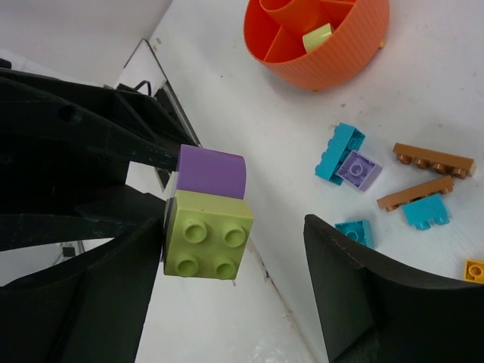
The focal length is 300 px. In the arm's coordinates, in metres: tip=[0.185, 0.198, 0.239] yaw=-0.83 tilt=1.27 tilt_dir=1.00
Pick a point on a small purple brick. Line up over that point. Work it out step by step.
Small purple brick: at (358, 170)
Where the gripper would land: (233, 222)
Error right in the picture ≈ 0.003 m
Error up in the picture ≈ 0.081 m
Picture right, in the arm's axes = (cos(yaw), sin(yaw)) = (cos(-0.83), sin(-0.83)) = (0.675, -0.738)
Picture up, in the arm's axes = (-sin(yaw), cos(yaw)) = (0.738, 0.675)
Move = error right * picture right + error up * picture up = 0.003 * (0.675, -0.738) + 0.081 * (0.738, 0.675) = (0.062, 0.052) m
Goal = tip + move = (0.185, 0.198) + (0.062, 0.052) = (0.247, 0.250) m
Length of the move = sqrt(0.062^2 + 0.052^2) = 0.081 m
Lined up to begin with (within 0.02 m)? 0.081 >= 0.02, so no
